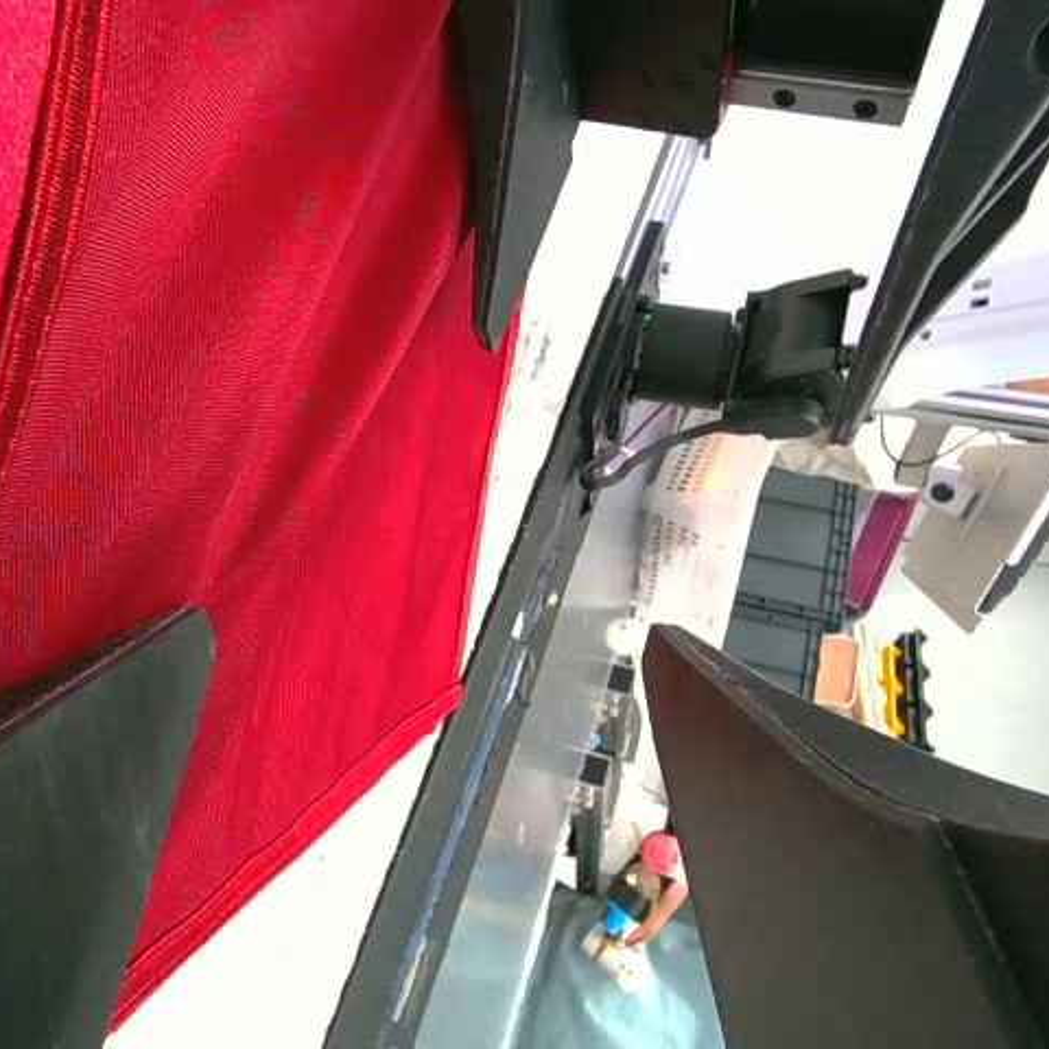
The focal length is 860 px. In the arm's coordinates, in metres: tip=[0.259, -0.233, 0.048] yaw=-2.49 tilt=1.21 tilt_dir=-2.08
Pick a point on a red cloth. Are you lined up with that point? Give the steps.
Red cloth: pixel (162, 366)
Where the gripper would land if lowered straight down: (219, 598)
Error right in the image ~ -0.009 m
Error up in the image ~ 0.049 m
Image right, in the arm's axes = (cos(yaw), sin(yaw)) = (cos(-2.49), sin(-2.49)) = (-0.795, -0.606)
Image up, in the arm's axes = (-sin(yaw), cos(yaw)) = (0.606, -0.795)
Move = error right * image right + error up * image up = -0.009 * (-0.795, -0.606) + 0.049 * (0.606, -0.795) = (0.037, -0.034) m
New position = tip + move = (0.259, -0.233) + (0.037, -0.034) = (0.296, -0.267) m
Distance to move = sqrt(0.037**2 + (-0.034)**2) = 0.050 m
Lined up (within 0.02 m)? 0.050 >= 0.02, so no
